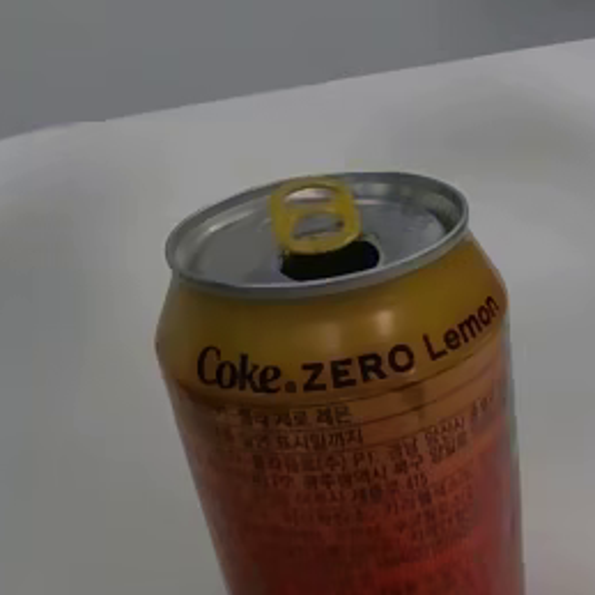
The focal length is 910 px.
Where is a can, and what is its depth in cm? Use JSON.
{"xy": [343, 403], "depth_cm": 14.5}
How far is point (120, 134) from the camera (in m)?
0.71
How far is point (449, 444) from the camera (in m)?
0.16
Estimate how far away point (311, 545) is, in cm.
16.1
